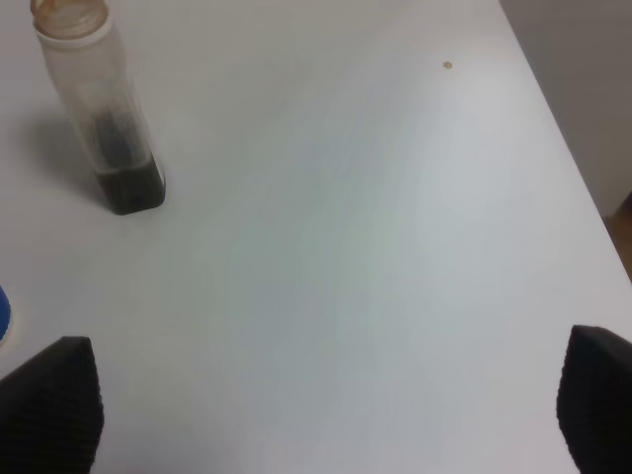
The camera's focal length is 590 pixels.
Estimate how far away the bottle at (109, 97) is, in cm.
33.2
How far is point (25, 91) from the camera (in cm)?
49.9
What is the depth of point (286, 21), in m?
0.562
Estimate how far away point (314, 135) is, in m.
0.478
